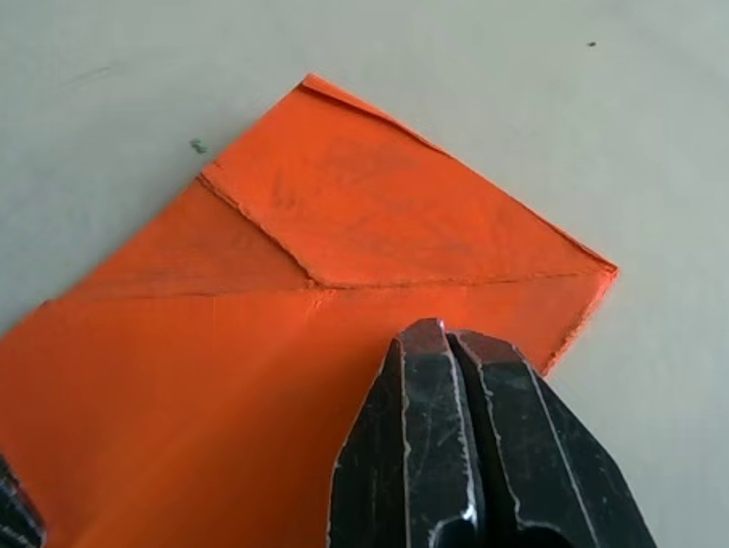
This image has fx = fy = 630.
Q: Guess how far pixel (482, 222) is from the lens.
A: Roughly 4.8 in from the viewpoint.
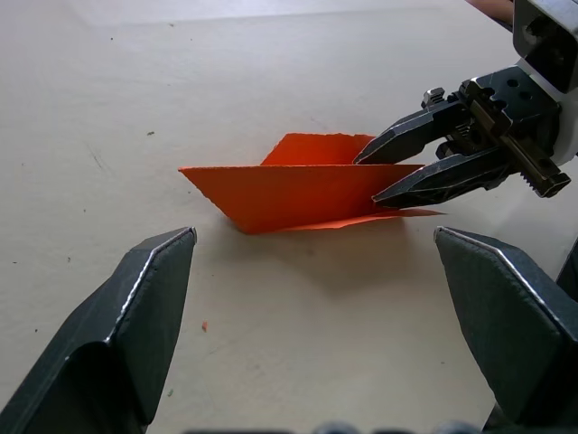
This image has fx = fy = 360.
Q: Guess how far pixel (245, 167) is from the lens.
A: Roughly 6.1 in from the viewpoint.
